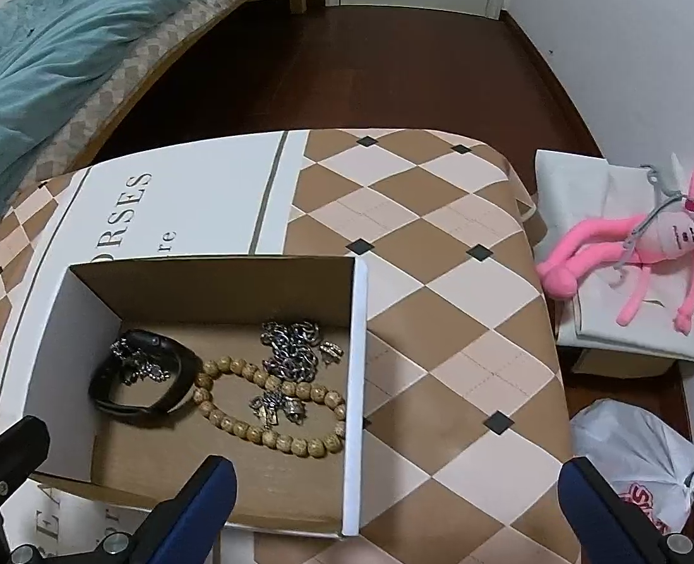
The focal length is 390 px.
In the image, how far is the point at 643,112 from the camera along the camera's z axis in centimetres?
67.6

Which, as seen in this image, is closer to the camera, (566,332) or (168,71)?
(566,332)

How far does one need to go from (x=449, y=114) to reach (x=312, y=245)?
1045 mm

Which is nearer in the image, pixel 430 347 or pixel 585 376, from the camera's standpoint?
pixel 430 347

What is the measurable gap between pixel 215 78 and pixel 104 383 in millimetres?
1446

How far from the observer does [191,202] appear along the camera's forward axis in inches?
11.84

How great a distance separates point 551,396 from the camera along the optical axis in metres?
0.20

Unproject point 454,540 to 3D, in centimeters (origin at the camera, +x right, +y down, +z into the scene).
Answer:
(5.3, 13.2, 16.3)

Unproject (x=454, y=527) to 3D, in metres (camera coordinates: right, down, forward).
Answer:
(0.054, 0.126, 0.167)

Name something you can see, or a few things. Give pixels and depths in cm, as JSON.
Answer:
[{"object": "white bag", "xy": [589, 198], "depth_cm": 62.2}]

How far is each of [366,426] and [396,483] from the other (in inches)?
1.40

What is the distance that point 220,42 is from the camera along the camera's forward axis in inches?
60.54

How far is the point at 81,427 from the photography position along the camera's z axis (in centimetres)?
18.7

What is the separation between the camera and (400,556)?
0.16 m

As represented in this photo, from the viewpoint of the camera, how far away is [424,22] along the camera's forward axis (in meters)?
1.61

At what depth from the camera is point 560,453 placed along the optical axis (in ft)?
0.60

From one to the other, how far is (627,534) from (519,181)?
0.37m

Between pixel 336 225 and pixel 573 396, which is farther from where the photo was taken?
pixel 573 396
